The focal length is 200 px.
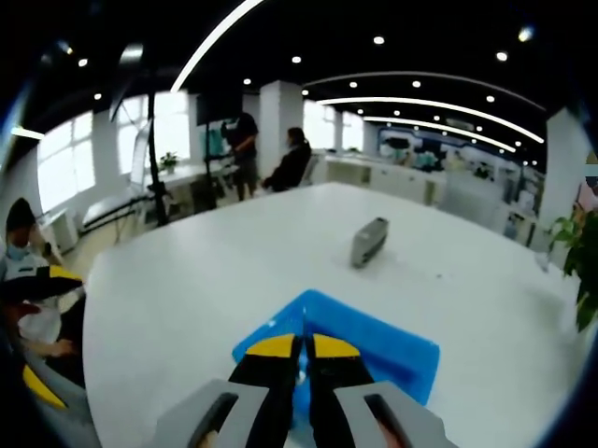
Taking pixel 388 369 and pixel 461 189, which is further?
pixel 461 189

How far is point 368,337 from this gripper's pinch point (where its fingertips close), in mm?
110

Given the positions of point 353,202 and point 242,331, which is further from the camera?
point 353,202

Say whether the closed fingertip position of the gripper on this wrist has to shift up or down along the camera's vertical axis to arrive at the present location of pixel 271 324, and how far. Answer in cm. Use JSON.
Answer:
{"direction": "down", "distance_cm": 2.7}

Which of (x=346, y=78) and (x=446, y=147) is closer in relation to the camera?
(x=346, y=78)

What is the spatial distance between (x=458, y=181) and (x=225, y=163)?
2.304 meters

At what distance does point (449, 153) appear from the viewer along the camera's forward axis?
337.4 cm

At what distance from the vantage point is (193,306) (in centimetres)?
26.3

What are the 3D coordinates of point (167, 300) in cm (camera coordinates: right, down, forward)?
(-22.2, 10.2, 26.6)

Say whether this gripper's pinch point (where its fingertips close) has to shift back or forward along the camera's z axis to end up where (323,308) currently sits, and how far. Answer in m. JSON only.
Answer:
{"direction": "forward", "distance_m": 0.097}

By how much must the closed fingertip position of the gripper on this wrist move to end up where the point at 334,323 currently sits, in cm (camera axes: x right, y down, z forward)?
(3.5, 3.9, 9.4)

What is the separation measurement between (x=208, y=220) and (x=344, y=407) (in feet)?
2.055

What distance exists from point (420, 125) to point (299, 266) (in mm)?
5691

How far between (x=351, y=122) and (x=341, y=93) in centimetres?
142.6

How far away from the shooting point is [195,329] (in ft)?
0.738

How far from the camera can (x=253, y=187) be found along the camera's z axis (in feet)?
8.175

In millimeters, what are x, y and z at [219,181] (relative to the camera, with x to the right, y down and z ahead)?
(-895, -626, 1979)

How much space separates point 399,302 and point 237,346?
24.6cm

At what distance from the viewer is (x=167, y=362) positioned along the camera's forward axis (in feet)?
0.550

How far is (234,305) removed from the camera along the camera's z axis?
0.899 feet

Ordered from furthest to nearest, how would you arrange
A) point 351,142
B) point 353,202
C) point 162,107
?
point 351,142 → point 162,107 → point 353,202

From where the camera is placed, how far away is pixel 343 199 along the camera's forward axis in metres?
0.805

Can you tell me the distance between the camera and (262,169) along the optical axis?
12.603 feet

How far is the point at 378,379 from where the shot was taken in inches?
6.52

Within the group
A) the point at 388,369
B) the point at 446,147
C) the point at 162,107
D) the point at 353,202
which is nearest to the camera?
the point at 388,369

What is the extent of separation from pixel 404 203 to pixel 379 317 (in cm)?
69.8

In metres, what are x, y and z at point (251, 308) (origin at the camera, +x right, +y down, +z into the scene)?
(-0.072, 0.101, 0.270)
